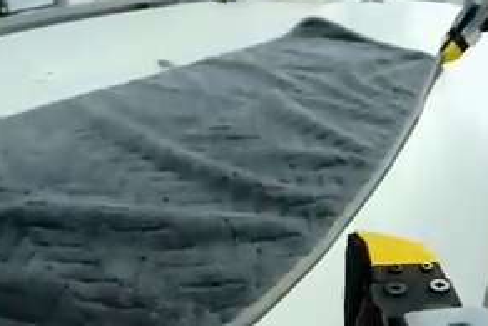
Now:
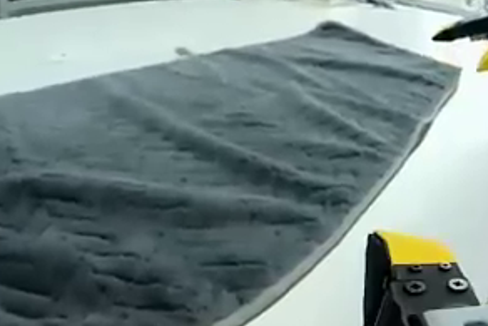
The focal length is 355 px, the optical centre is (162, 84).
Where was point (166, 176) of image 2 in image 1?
[148, 197]
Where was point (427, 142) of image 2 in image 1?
[413, 140]
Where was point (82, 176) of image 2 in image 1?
[66, 202]
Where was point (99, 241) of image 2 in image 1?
[83, 268]
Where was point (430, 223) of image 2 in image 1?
[418, 229]
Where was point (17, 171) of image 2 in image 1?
[1, 201]
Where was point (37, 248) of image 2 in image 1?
[24, 276]
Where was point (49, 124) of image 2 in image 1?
[34, 148]
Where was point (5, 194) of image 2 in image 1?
out of view
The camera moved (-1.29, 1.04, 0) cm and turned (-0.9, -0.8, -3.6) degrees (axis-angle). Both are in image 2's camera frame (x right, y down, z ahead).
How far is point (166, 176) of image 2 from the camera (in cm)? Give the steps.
Match in image 1: (148, 197)
Lens distortion: small
With the camera's turn undone = (148, 197) rotated by (0.9, 0.8, 3.6) degrees = (146, 190)
Parallax in x = 146 − 166 = -20 px
Pixels from centre = 146 − 162 = -16 px
Depth = (focal length × move right − pixels from centre × move ahead) ÷ parallax = (355 × (-1.29) − (-16) × 0) ÷ (-20) = (-457.95 − 0) ÷ (-20) = -457.95 ÷ (-20) = 22.9 cm
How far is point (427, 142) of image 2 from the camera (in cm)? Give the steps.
Match in image 1: (413, 140)
Lens distortion: too large to triangulate
Estimated depth ≈ 26.2 cm
